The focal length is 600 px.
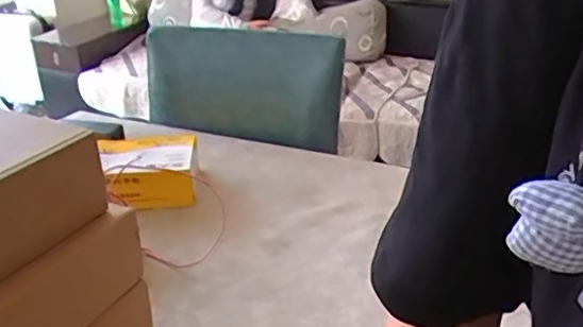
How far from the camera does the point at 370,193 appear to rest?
0.903 meters

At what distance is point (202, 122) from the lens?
1.189 meters

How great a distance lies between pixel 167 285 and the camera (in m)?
0.723

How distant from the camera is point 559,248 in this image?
0.717ft

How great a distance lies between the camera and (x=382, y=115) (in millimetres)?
2238

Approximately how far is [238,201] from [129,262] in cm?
32.5

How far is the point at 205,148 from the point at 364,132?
1.320 metres

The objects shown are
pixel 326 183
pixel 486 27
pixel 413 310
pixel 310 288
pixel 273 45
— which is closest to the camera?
pixel 486 27

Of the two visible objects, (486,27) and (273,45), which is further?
(273,45)

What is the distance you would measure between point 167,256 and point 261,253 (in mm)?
123

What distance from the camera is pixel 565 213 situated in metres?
0.196

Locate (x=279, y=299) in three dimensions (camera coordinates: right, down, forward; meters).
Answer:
(-0.015, 0.163, 0.709)

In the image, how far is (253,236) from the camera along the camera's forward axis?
819mm

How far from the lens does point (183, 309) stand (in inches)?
27.27

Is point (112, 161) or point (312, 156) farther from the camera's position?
point (312, 156)

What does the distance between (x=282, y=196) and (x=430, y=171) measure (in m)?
0.624

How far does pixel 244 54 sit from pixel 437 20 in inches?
74.26

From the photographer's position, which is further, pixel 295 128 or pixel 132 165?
pixel 295 128

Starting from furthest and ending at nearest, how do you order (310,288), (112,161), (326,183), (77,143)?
(326,183) > (112,161) > (310,288) > (77,143)

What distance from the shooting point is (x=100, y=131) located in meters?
1.039

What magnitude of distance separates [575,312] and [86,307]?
1.415 ft

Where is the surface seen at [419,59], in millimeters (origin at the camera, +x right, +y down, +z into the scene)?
(572, -463, 2661)

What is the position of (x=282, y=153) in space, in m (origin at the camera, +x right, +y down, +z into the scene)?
(-0.016, -0.018, 1.045)
